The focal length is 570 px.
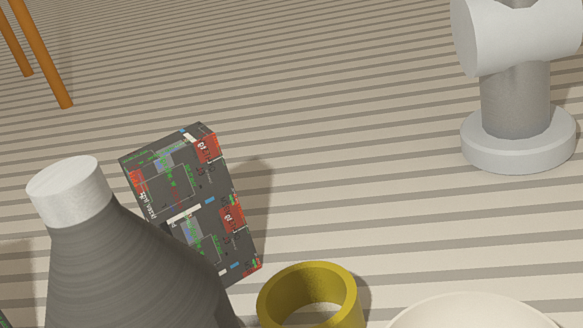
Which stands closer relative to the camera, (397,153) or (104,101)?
(397,153)

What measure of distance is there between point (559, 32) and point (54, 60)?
140.7cm

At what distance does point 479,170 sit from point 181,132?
0.367 m

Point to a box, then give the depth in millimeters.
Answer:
(193, 198), 560 millimeters

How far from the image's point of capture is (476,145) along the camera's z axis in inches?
26.80

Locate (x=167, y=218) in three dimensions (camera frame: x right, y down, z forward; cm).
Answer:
(-12.1, 5.3, 55.2)

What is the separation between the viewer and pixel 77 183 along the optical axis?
0.223m

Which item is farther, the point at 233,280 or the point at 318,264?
the point at 233,280

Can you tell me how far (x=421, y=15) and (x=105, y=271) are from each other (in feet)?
3.595

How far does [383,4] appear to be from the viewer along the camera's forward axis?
1.331 metres

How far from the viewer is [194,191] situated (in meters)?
0.557

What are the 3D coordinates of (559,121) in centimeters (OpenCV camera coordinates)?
(32.2, -5.1, 68.1)

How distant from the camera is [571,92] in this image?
0.799m

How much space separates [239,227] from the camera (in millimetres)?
600

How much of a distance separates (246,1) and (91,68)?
49.2 cm

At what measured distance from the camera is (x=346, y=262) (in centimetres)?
61.1

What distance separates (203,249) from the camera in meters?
0.587

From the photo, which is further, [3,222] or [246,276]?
[3,222]
